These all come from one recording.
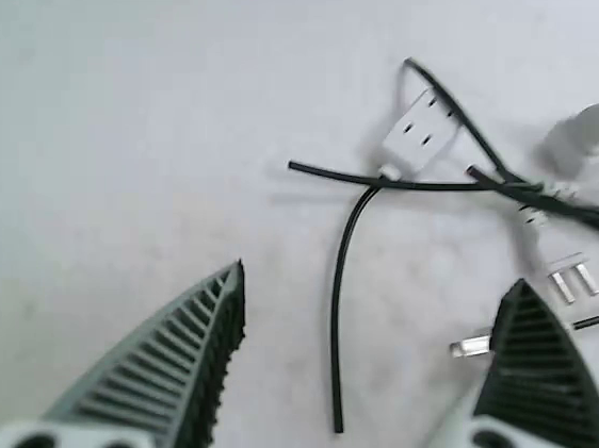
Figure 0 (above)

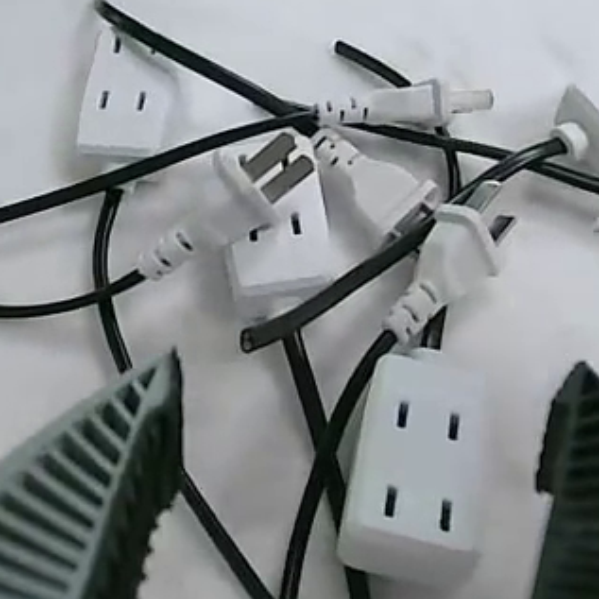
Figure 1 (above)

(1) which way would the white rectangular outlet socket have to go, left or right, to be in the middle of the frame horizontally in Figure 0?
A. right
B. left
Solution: B
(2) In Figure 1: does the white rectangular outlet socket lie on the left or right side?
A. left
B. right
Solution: A
